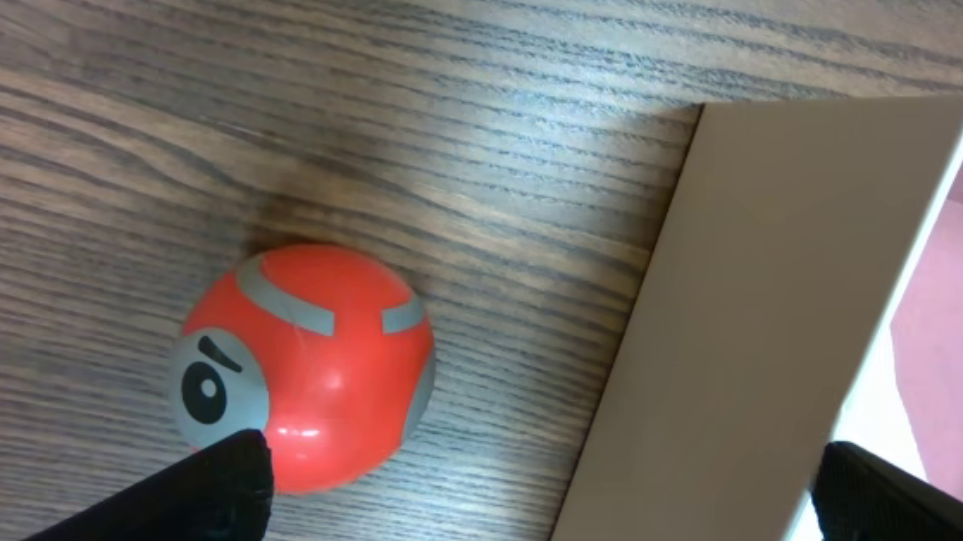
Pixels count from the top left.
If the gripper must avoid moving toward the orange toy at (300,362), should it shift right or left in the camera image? Right
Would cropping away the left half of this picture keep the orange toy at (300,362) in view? No
